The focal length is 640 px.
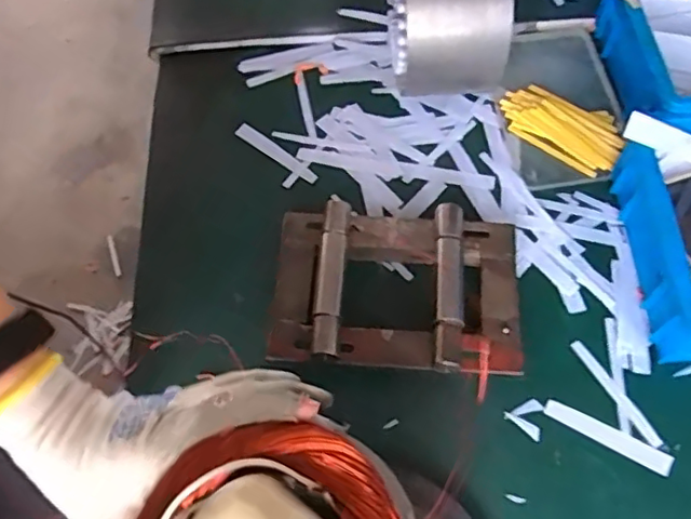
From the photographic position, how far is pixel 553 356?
52.3 cm

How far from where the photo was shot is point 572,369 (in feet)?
1.697

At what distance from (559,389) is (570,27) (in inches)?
15.74

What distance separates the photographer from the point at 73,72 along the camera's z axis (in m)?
1.810

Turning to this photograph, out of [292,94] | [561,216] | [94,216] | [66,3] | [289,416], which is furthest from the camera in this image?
[66,3]

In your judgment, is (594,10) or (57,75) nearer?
(594,10)

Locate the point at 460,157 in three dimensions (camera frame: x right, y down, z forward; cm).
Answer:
(11.2, -9.9, 61.9)

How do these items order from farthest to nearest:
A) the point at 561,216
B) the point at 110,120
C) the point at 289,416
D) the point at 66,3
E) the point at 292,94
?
the point at 66,3
the point at 110,120
the point at 292,94
the point at 561,216
the point at 289,416

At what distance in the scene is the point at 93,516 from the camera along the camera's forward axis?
13.06 inches

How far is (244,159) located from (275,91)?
0.287 feet

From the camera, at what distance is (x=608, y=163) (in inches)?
23.78

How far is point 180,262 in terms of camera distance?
572mm

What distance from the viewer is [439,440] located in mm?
490

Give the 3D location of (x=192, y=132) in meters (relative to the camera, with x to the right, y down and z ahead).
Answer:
(-0.153, -0.127, 0.649)

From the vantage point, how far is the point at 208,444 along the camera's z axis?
0.323 metres

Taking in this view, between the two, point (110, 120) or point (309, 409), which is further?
point (110, 120)

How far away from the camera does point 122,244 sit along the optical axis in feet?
4.907

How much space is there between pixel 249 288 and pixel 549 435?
0.903 feet

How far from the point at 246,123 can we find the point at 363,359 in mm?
279

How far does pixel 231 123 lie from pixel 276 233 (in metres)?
0.141

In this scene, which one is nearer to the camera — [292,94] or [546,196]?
[546,196]

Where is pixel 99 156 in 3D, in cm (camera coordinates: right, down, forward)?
(-61.9, -26.0, 163.9)

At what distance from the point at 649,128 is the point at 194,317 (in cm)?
40.3
